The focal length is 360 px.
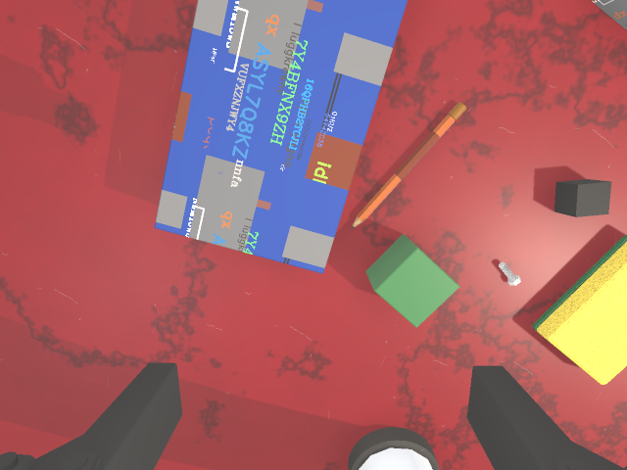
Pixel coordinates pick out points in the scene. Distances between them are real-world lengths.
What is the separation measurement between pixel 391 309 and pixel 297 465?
196 millimetres

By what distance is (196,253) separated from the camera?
0.319 metres

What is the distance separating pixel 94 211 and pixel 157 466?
269 mm

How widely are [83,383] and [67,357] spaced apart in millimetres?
30

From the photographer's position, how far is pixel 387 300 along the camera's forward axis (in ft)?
0.914

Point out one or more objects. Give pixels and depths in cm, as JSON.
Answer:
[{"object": "pencil", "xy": [409, 164], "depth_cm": 29.4}, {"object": "sponge", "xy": [593, 317], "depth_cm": 30.5}, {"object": "cube", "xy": [410, 281], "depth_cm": 27.5}, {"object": "bolt", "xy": [509, 274], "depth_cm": 31.7}, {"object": "box", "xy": [274, 122], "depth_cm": 23.7}]

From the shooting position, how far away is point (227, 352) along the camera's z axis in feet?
1.119

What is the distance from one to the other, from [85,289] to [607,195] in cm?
44.9

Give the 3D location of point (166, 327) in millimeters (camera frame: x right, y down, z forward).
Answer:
(-138, 87, 335)

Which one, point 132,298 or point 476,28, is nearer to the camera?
point 476,28

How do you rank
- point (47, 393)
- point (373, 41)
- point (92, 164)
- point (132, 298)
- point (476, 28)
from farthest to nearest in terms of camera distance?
1. point (47, 393)
2. point (132, 298)
3. point (92, 164)
4. point (476, 28)
5. point (373, 41)

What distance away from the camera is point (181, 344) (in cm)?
33.9

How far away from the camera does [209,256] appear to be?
320 mm

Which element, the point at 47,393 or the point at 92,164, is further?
the point at 47,393

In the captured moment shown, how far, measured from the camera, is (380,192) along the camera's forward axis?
30.0 centimetres

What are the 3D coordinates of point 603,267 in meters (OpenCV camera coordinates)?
(0.252, 0.028, 0.311)

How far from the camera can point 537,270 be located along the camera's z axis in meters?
0.323

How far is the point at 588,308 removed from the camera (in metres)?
0.303
